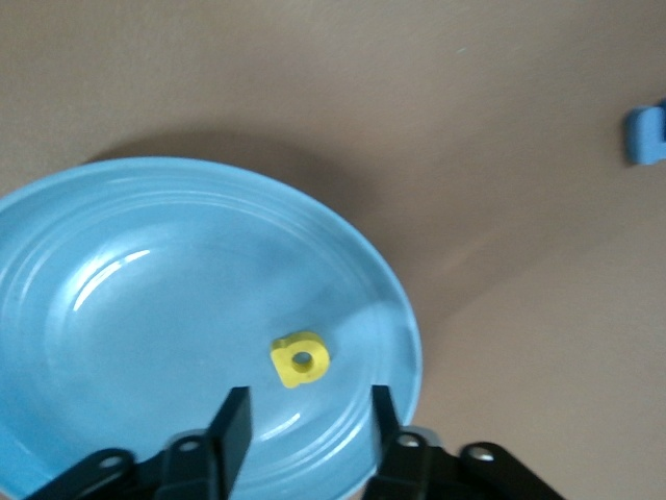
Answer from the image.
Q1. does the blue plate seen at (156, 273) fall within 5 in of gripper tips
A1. yes

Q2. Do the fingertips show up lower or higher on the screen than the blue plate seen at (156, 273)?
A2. lower

